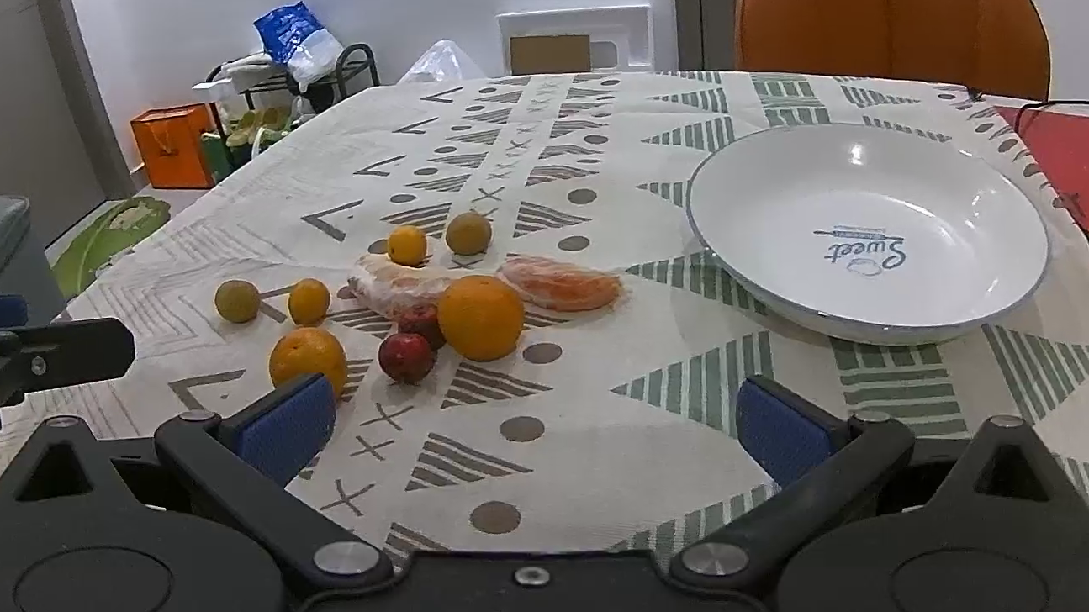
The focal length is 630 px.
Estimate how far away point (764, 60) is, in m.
0.712
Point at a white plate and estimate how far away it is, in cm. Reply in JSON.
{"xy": [872, 235], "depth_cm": 32.4}
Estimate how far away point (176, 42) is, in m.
2.187
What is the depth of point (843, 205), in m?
0.352
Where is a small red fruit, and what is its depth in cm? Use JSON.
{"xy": [404, 353], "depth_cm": 28.0}
